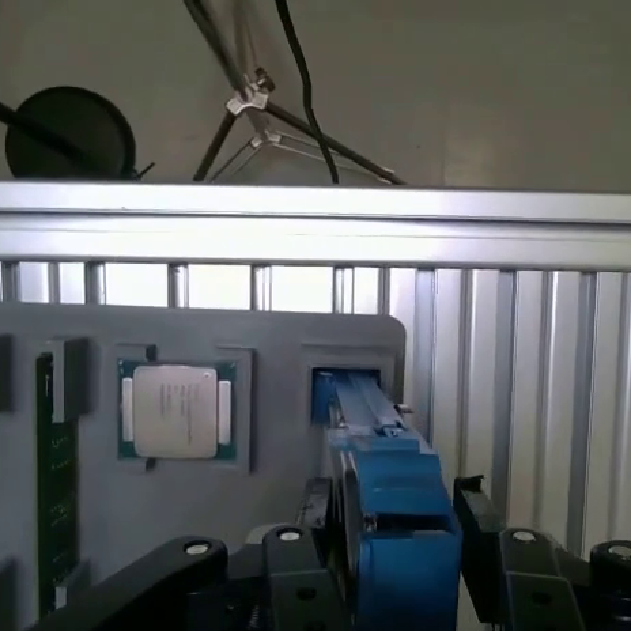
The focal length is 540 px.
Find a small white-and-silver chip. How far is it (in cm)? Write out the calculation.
Location: (173, 397)
Edge pixels: (124, 411), (216, 411)
Apparent size = 216 - 124 = 92 px
Actual size: about 4.3 cm
Distance = focal length * actual size / apparent size = 540 * 4.3 / 92 = 25.2 cm
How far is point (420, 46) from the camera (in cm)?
103.5
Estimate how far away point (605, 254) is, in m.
0.26
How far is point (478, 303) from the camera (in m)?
0.26
